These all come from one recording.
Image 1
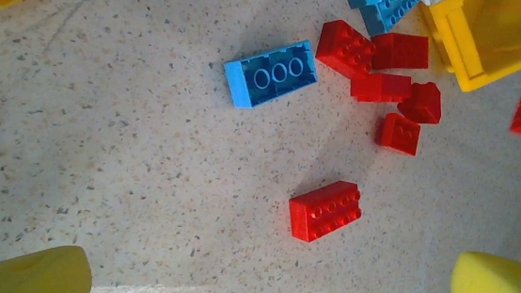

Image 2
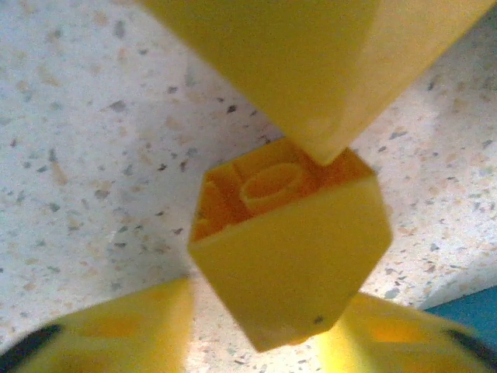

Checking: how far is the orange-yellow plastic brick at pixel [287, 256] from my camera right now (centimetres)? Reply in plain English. Estimated at 5.3 centimeters.
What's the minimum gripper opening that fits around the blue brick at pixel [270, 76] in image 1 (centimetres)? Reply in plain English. Around 3.1 centimeters across.
